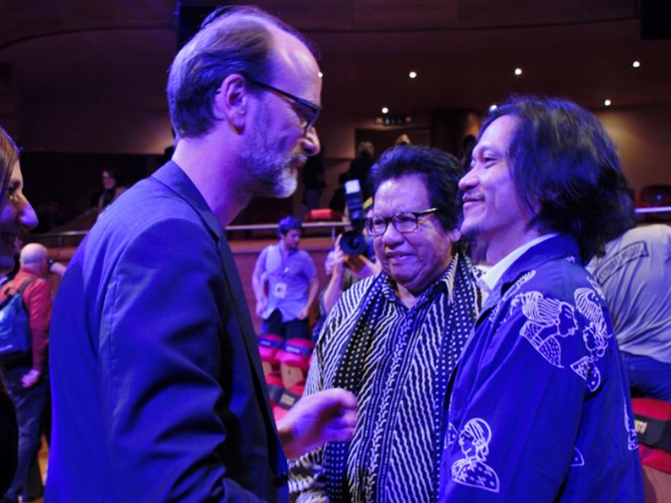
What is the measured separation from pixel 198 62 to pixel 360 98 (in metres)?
13.0

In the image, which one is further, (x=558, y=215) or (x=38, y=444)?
(x=38, y=444)

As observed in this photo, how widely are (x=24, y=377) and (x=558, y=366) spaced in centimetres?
399

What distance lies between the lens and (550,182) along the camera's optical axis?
1284mm

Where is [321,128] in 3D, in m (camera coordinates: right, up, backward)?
(-0.26, 2.32, -15.38)

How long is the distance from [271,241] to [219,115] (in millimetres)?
9191

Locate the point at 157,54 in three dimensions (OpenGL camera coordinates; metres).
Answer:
(-2.40, 2.66, -10.88)

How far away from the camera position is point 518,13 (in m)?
9.62

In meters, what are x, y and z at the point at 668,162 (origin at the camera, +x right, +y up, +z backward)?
(6.15, 1.64, -15.31)

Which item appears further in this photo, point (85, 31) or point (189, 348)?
point (85, 31)

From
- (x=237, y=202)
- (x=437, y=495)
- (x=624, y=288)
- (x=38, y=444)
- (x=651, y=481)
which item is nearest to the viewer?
(x=237, y=202)

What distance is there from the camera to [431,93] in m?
13.4

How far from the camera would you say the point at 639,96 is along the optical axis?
14134 millimetres

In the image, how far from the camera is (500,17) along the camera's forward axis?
9.67m

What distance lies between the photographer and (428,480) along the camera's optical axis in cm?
153

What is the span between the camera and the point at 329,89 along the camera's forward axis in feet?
43.2

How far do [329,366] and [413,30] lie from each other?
858 cm

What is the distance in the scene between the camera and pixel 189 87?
3.74 ft

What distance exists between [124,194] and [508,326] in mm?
545

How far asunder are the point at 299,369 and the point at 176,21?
172 inches

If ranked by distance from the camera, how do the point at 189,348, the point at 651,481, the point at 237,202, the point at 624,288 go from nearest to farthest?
the point at 189,348 → the point at 237,202 → the point at 651,481 → the point at 624,288

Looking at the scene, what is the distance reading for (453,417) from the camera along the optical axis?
119 cm

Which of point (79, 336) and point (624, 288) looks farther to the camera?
point (624, 288)
